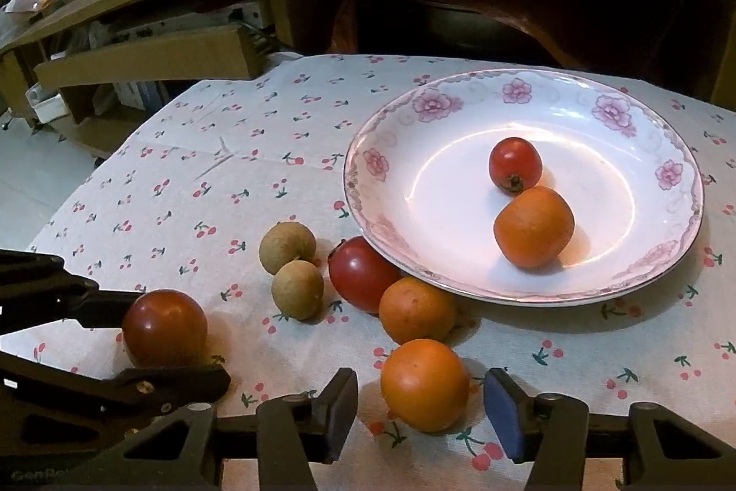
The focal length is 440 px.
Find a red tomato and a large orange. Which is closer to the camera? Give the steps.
Red tomato: pixel (513, 160), depth ≈ 20.6 cm
Large orange: pixel (425, 383), depth ≈ 14.2 cm
Compare the depths: 14.2 < 20.6
Closer to the camera: large orange
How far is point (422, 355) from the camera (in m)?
0.145
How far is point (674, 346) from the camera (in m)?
0.164
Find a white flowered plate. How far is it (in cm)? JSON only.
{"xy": [422, 195], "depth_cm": 22.7}
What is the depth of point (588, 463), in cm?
13.7
